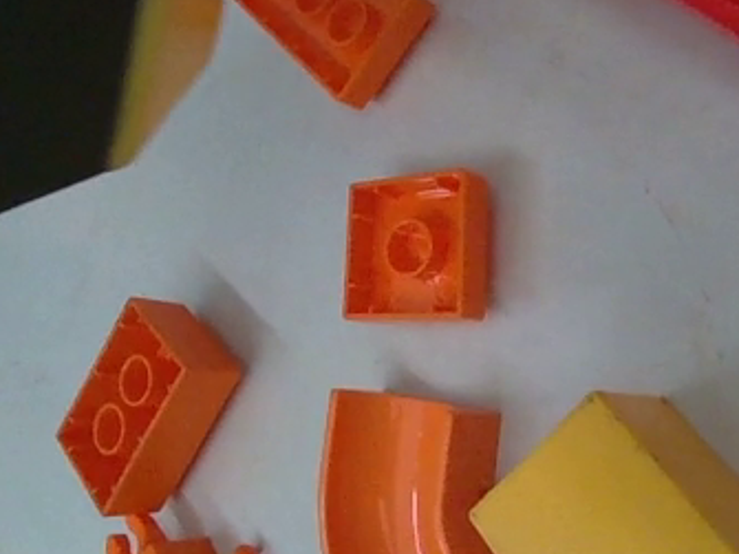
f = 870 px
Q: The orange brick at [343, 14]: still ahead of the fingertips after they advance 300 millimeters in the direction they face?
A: no
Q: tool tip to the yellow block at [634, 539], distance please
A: 5.7 centimeters
